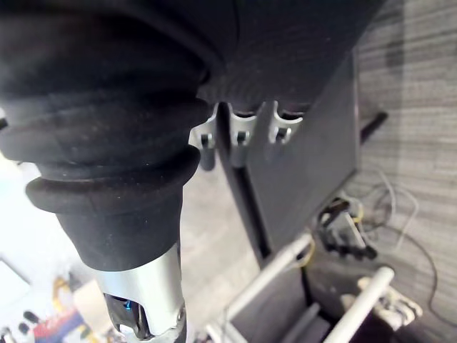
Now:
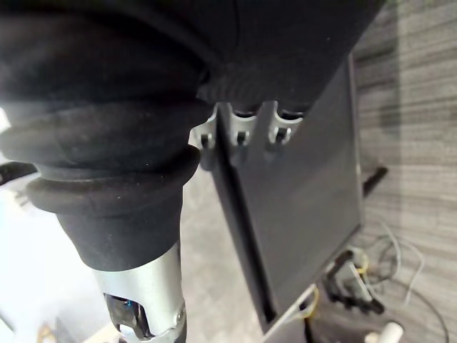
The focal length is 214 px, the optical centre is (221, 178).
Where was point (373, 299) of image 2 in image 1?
[367, 245]
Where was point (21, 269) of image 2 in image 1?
[26, 227]
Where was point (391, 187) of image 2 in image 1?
[390, 133]
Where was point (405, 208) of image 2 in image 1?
[402, 154]
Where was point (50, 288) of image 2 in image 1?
[57, 244]
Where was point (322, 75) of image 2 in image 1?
on the gripper
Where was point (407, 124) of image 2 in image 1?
[410, 62]
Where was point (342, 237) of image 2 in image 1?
[337, 180]
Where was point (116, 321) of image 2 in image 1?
on the gripper
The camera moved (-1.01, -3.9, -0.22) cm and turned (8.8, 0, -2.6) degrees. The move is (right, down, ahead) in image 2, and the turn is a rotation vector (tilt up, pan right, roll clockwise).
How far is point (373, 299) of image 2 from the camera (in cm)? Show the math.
Match in image 1: (367, 245)
Lens distortion: small
With the camera's turn undone = (367, 245) rotated by (-8.8, 0, 2.6) degrees = (372, 290)
Disparity in y = 290 - 299 = -9 px, too small to triangulate
Depth ≈ 84.6 cm
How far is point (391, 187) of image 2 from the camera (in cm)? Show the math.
Match in image 1: (390, 133)
Lens distortion: small
With the camera's turn undone = (390, 133) rotated by (-8.8, 0, 2.6) degrees = (388, 174)
Disparity in y = 174 - 187 = -13 px
Pixels from centre = 174 - 178 = -4 px
Depth = (focal length · move down - pixels from centre · move ahead) / disparity = (214 · (-3.9) - (-4) · (-0.22)) / (-13) = (-834.6 - 0.88) / (-13) = -835.48 / (-13) = 64.3 cm
